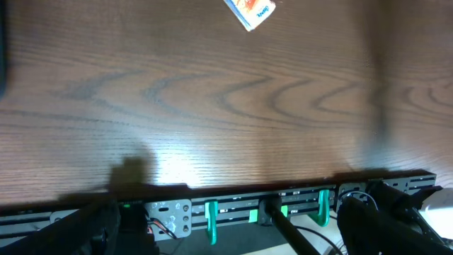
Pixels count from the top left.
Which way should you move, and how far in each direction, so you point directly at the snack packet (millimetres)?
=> 39 millimetres to the right, then 79 millimetres up
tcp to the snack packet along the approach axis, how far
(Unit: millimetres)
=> about 353 millimetres
